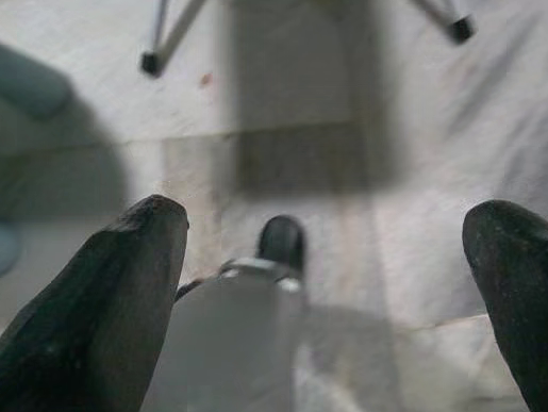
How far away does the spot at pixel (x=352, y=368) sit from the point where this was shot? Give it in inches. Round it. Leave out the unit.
24
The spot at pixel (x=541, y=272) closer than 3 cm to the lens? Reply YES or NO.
NO.
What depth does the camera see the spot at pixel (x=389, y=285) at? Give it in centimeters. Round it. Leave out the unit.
62
